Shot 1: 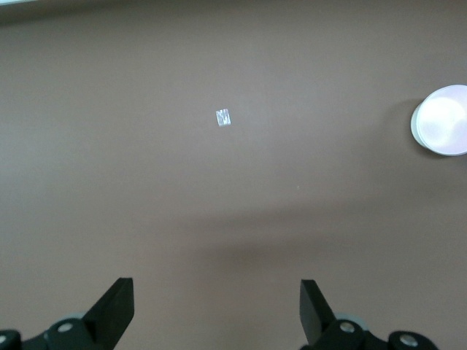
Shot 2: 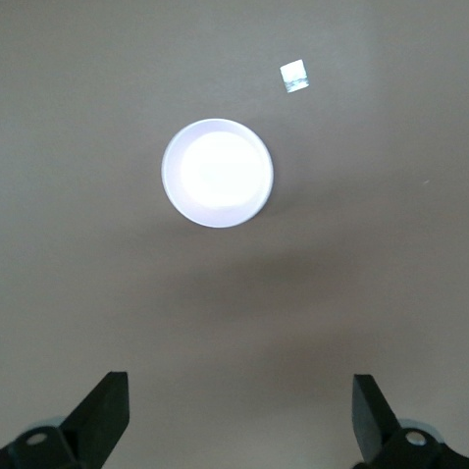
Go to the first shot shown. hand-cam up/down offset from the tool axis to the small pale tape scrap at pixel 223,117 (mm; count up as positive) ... +148
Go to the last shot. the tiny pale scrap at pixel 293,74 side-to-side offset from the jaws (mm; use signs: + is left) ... -41
